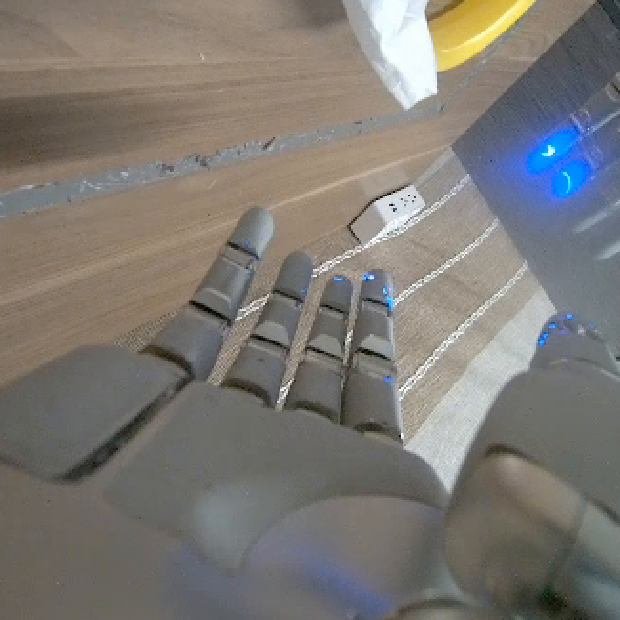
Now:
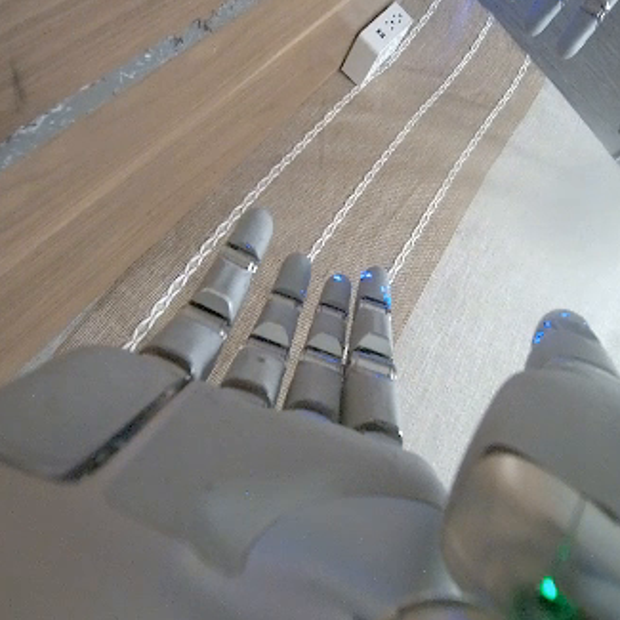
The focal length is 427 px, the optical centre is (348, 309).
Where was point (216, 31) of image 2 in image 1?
[216, 168]
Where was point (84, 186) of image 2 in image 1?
[5, 282]
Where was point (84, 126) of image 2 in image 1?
[19, 224]
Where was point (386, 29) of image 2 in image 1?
[399, 205]
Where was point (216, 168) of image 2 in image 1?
[191, 287]
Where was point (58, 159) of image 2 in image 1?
out of view
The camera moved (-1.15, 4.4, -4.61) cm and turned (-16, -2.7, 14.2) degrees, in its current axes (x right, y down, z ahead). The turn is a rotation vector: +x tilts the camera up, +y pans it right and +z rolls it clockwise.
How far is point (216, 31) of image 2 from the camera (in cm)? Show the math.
In image 1: (216, 168)
Lens distortion: small, but non-square pixels can throw off triangulation
Estimated depth ≈ 32.9 cm
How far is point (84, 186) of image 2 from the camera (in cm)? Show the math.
In image 1: (5, 282)
Lens distortion: small, but non-square pixels can throw off triangulation
Estimated depth ≈ 30.2 cm
